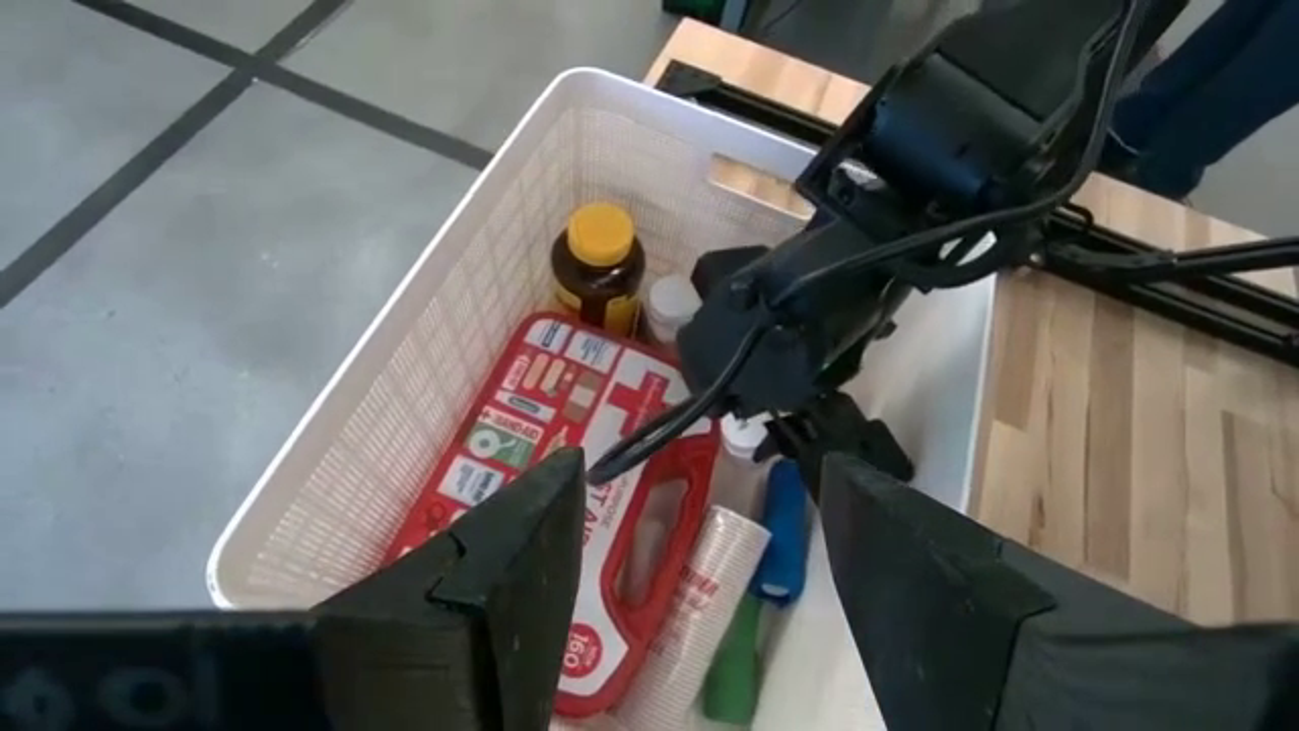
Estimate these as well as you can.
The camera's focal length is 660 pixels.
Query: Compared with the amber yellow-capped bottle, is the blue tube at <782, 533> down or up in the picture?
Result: Down
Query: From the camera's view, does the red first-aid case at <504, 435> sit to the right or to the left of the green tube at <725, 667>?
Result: Left
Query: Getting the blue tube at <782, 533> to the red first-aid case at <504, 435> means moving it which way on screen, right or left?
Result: Left
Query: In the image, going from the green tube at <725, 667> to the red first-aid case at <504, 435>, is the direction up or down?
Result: Up
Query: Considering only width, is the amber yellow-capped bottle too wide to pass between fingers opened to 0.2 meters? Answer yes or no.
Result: No
